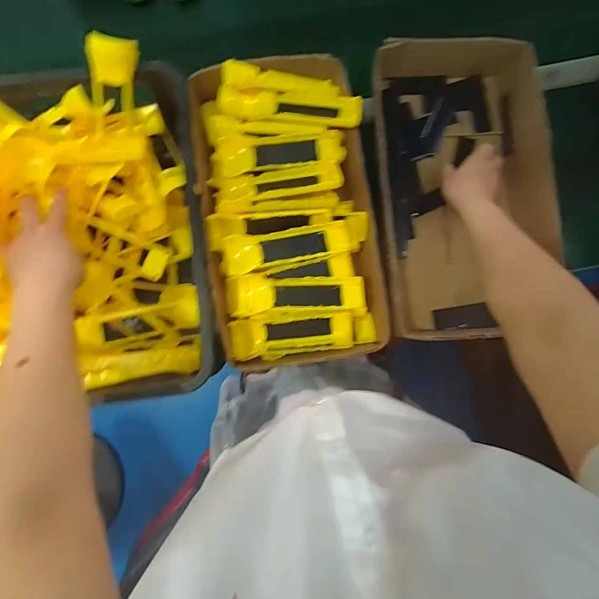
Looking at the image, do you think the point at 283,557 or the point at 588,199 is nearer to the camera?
the point at 283,557

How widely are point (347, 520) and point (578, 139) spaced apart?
75.9 centimetres

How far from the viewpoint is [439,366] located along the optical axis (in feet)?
3.350

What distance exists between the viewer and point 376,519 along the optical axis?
0.816 ft

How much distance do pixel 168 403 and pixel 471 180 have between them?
1.103m

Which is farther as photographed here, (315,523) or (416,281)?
(416,281)

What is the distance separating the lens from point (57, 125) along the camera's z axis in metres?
0.508

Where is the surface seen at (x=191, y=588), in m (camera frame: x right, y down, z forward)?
(-0.058, 0.155, 0.212)

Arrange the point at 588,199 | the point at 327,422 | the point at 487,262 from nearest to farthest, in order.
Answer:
the point at 327,422, the point at 487,262, the point at 588,199

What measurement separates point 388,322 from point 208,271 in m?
0.255

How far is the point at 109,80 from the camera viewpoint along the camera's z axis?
45.2 cm

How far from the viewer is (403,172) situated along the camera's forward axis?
23.01 inches

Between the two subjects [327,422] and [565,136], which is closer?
[327,422]

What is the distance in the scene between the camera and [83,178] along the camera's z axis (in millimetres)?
476

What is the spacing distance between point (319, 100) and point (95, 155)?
312 millimetres

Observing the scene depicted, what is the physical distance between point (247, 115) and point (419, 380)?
823 mm

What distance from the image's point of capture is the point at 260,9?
0.695 metres

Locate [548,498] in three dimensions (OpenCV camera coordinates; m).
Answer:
(0.146, 0.116, 0.235)

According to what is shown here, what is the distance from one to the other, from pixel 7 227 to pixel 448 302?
0.604 metres

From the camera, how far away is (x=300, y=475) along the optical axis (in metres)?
0.280

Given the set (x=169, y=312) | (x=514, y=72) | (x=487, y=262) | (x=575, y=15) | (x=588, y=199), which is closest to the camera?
(x=487, y=262)

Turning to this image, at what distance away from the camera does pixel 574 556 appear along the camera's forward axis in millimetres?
205

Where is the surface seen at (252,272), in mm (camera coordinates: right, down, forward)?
(-61, -35, 492)
